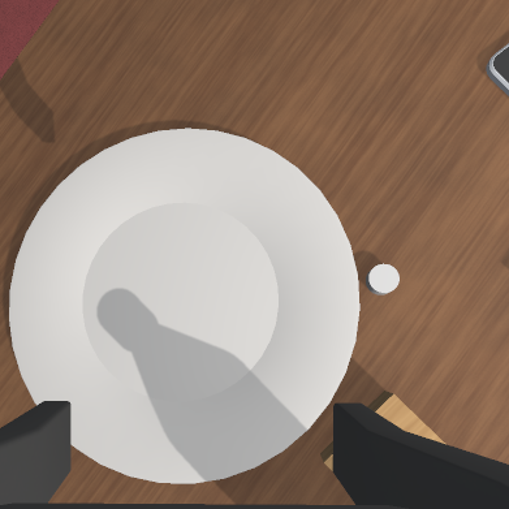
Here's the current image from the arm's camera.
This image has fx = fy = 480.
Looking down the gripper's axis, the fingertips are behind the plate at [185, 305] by 21.3 cm.
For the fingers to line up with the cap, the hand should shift 12.2 cm right.
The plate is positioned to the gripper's left.
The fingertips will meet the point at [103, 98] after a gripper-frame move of 8.0 cm left, 19.5 cm up and 25.2 cm forward.
